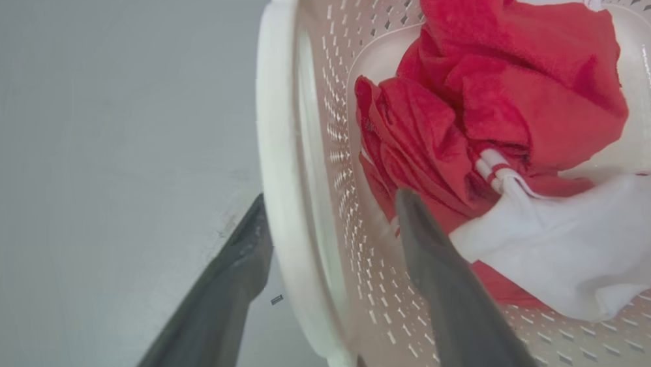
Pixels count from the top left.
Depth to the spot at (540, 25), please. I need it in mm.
169 millimeters

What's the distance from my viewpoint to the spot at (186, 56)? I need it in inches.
11.1 inches

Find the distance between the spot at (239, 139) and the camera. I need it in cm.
27.2 centimeters

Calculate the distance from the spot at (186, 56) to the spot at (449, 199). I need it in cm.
24.6 centimeters

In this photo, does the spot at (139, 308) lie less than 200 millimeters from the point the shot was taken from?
No

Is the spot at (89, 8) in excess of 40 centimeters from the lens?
No

